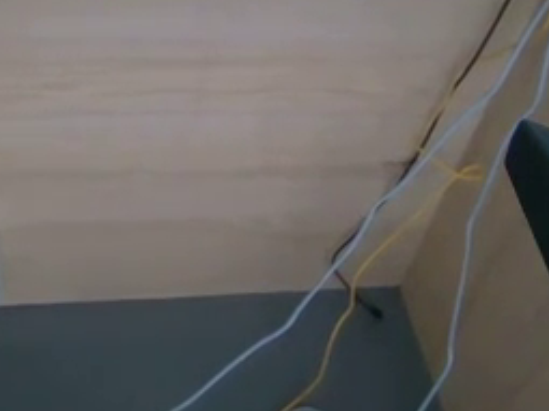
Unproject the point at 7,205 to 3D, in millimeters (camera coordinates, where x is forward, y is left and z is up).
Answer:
(1004, 391, -2)

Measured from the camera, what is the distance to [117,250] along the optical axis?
1.134 meters

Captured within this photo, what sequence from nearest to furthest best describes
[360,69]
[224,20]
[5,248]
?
[224,20] → [360,69] → [5,248]

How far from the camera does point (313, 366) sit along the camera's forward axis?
1210 mm

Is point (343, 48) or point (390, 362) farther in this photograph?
point (390, 362)

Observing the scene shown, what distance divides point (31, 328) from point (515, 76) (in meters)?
0.827

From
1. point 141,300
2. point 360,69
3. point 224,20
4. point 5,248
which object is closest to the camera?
point 224,20

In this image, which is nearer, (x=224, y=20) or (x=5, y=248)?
(x=224, y=20)

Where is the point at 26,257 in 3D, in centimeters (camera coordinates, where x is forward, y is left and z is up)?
(110.1, 39.6, -8.4)

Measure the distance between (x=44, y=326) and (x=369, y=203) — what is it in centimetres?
56.8

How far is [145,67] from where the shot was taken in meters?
0.866

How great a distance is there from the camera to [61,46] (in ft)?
2.671

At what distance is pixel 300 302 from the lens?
127.5cm

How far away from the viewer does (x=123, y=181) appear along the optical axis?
1014mm

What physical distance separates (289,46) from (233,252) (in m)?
0.424

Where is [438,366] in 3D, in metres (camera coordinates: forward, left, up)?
(1.220, -0.258, -0.262)

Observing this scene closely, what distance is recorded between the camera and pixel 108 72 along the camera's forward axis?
0.857 meters

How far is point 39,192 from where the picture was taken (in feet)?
3.270

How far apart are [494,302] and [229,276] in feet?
1.400

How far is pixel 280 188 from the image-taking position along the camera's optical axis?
1088 mm

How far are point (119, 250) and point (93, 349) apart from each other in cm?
17.1

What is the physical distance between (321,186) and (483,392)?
14.95 inches

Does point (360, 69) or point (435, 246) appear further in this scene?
point (435, 246)
